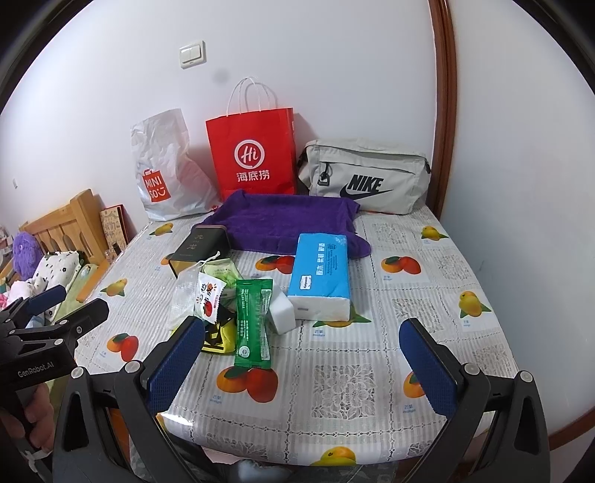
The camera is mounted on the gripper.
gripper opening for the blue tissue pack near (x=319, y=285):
3.3 inches
